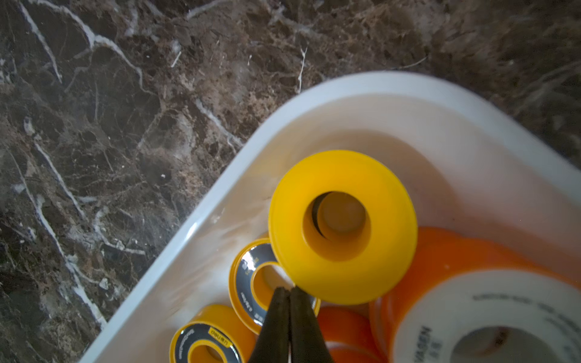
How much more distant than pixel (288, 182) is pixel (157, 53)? approximately 0.067 meters
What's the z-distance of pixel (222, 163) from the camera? approximately 0.144 meters
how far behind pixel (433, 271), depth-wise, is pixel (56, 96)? approximately 0.103 meters
